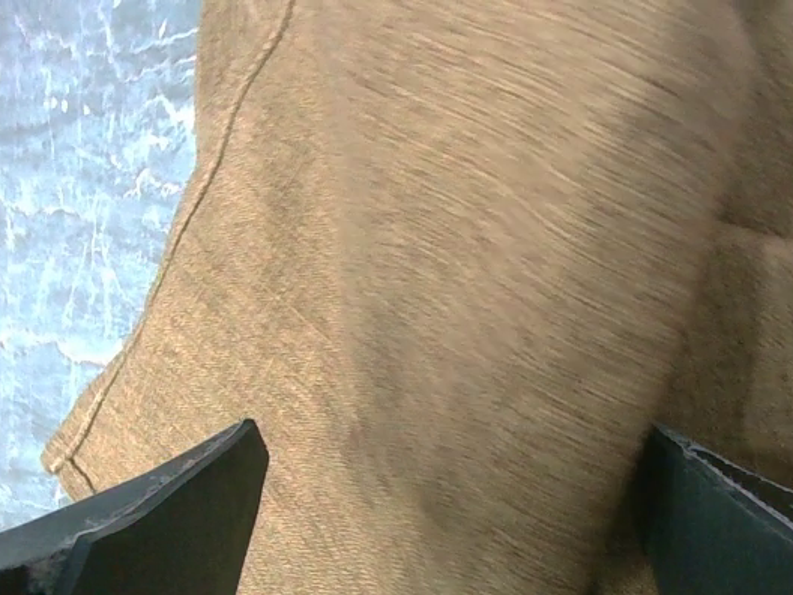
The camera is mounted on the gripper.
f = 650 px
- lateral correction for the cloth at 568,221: Right
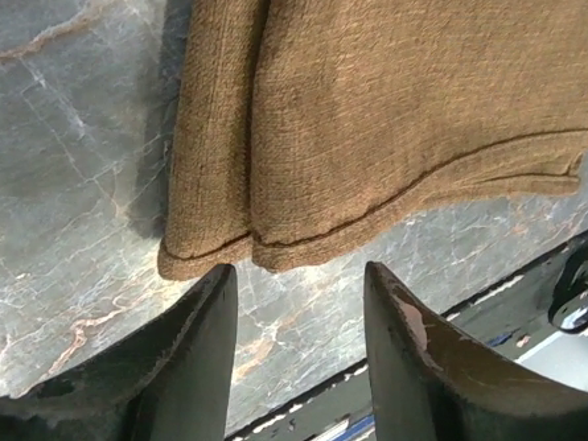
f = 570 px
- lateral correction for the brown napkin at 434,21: Right
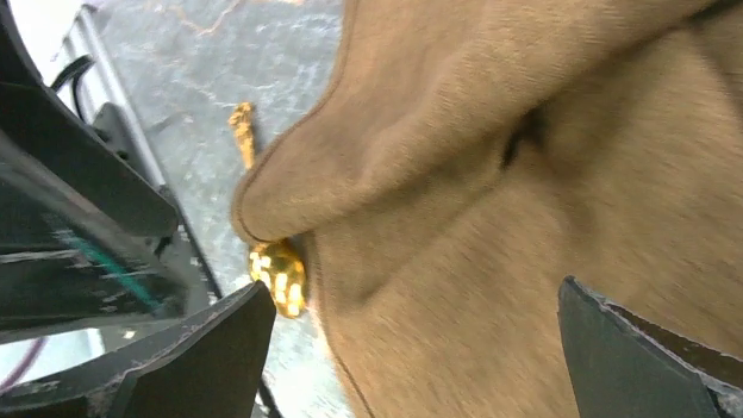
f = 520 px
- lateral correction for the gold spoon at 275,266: Left
